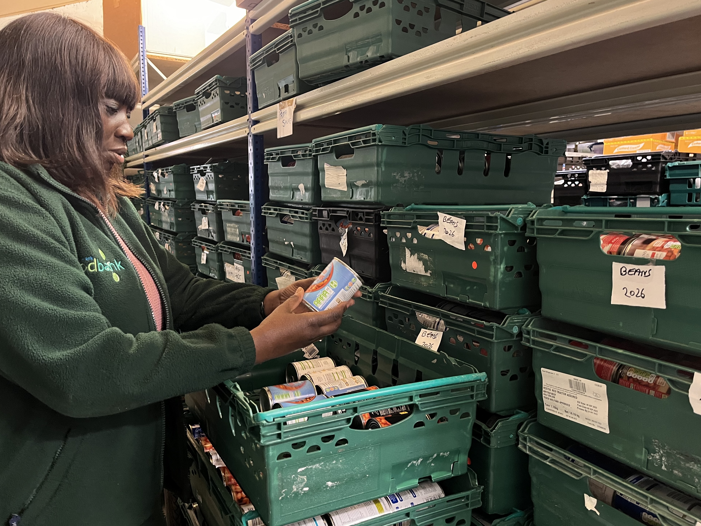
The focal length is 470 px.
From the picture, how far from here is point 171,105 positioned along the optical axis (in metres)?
3.03

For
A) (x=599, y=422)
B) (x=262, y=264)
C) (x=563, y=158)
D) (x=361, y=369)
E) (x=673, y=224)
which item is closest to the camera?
(x=673, y=224)

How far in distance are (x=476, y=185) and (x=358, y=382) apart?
0.68 m

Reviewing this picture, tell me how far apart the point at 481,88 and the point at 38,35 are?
103 centimetres

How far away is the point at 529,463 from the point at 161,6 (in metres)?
3.87

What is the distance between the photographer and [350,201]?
4.61 ft

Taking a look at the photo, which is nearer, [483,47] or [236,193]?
[483,47]

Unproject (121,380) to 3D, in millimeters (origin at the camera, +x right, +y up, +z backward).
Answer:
(-346, -178, -716)

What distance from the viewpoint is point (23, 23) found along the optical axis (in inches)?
32.4

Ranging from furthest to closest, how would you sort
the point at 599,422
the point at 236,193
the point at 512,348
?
the point at 236,193 > the point at 512,348 > the point at 599,422

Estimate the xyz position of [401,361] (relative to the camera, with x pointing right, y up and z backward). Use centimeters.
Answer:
(13, -25, -119)

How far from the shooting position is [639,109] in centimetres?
146

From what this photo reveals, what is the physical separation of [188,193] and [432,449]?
101 inches

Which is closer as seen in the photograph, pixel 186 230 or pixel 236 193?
pixel 236 193

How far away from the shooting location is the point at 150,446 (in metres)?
0.96

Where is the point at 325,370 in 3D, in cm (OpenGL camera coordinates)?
(-6, -26, -116)

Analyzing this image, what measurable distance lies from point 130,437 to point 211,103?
73.2 inches

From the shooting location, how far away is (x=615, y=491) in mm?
846

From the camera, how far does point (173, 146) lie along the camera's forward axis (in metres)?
2.88

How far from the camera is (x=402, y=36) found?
1.14 meters

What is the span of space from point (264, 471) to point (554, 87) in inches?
47.7

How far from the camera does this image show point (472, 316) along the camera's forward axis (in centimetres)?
116

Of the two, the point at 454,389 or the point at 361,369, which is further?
the point at 361,369
